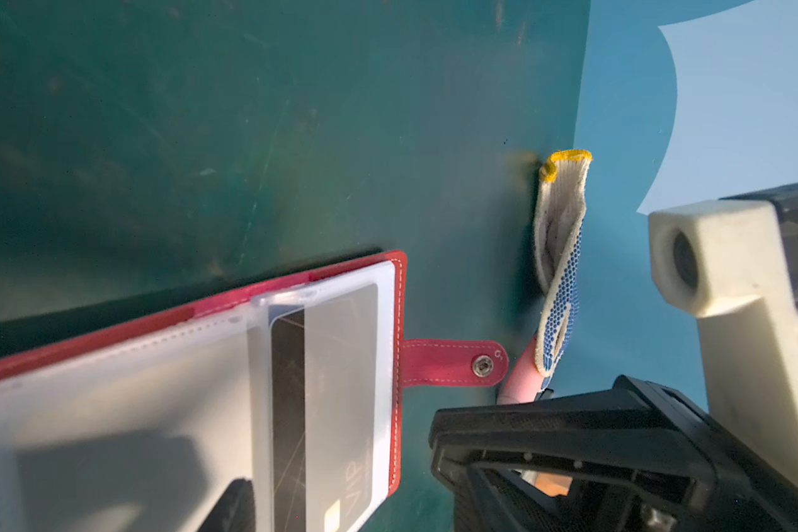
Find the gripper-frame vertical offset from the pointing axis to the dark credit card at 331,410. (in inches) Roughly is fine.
1 down
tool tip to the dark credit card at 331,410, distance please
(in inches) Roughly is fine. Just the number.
2
